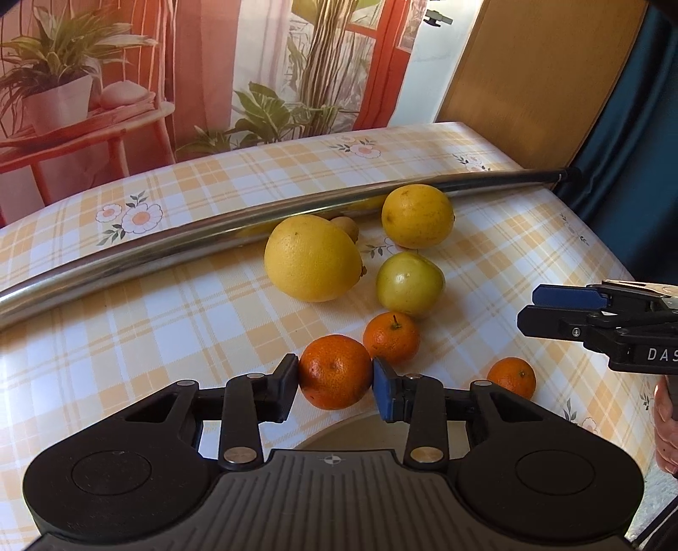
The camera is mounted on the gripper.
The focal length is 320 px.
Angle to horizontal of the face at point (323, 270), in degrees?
55
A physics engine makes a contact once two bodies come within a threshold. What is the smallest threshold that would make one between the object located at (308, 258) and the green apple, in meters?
0.013
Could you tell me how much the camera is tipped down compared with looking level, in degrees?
49
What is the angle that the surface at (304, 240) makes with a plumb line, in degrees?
66
